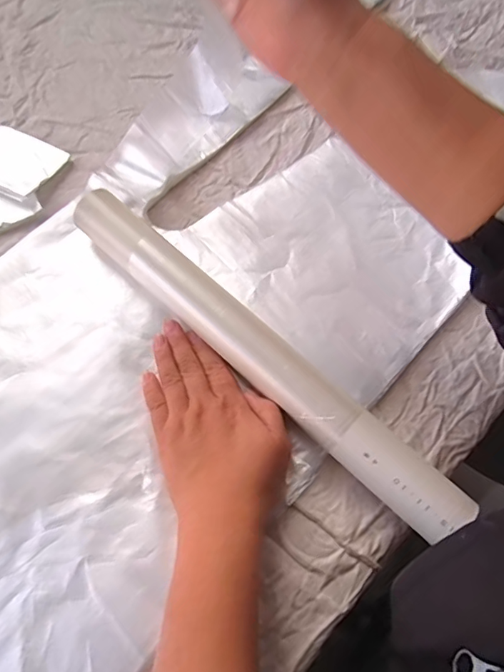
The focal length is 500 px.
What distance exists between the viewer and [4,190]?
433 millimetres

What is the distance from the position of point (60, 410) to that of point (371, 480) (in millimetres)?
222

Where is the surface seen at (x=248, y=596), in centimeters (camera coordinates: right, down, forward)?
(-0.2, 14.5, 27.6)

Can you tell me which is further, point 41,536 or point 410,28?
point 410,28

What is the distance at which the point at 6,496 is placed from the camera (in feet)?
1.094

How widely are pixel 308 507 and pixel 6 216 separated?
349 mm

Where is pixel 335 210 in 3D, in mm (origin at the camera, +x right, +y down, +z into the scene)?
(73, -109, 430)

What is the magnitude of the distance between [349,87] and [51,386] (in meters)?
0.279

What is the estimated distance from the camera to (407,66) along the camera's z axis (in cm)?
25.2

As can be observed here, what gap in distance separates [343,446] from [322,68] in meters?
0.229

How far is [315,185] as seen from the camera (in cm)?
43.9

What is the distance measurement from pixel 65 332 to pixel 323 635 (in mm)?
282

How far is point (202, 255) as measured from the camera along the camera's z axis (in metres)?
0.413

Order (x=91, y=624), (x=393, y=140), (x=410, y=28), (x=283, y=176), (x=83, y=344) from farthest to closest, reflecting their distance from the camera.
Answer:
(x=410, y=28) → (x=283, y=176) → (x=83, y=344) → (x=91, y=624) → (x=393, y=140)

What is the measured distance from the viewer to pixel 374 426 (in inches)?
13.24

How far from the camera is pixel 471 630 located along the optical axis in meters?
0.177

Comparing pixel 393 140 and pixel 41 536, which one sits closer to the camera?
pixel 393 140

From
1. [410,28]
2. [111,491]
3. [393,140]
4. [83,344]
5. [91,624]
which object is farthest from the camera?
[410,28]

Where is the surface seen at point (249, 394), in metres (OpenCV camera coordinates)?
(-0.002, 0.043, 0.358)

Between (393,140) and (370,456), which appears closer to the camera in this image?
(393,140)

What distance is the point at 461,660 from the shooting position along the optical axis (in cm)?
17.5

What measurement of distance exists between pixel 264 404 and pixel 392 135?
18.9 cm

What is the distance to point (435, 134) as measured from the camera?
0.855ft
